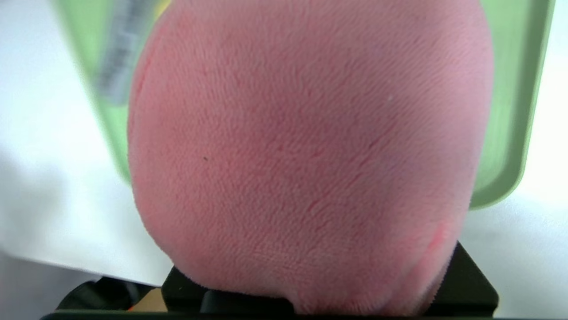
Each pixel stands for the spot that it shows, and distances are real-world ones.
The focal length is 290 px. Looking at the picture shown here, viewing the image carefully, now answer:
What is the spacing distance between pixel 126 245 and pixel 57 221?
0.137 m

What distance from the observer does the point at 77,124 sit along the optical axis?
0.342m

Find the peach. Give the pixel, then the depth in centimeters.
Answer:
(310, 147), 5.8 centimeters

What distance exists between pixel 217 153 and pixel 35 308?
72.9cm

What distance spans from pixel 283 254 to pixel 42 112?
1.412 ft

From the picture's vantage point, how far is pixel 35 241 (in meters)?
0.495

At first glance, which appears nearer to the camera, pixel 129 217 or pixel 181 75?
pixel 181 75

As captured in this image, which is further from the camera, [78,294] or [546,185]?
[78,294]

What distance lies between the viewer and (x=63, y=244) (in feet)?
1.530

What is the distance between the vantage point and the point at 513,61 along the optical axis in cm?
18.0

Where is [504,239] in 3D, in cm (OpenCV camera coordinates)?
(17.2, 6.1, 22.5)

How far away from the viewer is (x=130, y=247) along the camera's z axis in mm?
404

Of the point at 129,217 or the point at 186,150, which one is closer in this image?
the point at 186,150

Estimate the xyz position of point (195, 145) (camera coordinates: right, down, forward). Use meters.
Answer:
(-0.019, -0.003, 0.061)

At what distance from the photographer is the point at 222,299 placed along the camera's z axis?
68mm

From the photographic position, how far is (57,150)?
375 millimetres

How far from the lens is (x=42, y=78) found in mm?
332

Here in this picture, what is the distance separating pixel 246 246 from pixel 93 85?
0.331m
